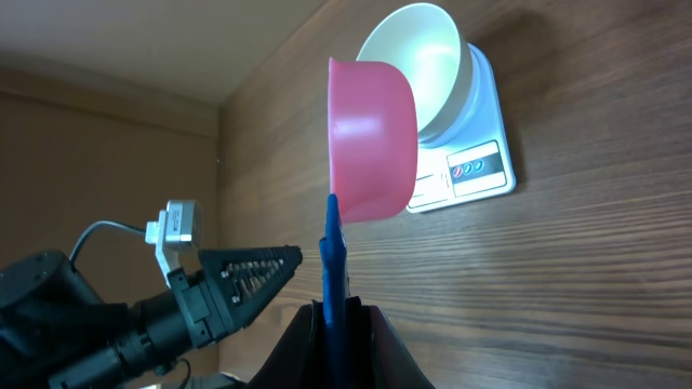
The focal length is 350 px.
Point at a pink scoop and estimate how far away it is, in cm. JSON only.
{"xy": [371, 107], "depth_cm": 13.6}
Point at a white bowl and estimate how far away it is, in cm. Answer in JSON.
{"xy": [416, 42], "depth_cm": 45.1}
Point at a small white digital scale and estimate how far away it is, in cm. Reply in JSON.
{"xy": [465, 174], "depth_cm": 43.1}
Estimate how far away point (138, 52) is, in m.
0.827
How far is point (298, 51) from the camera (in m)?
0.783
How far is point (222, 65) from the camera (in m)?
0.906
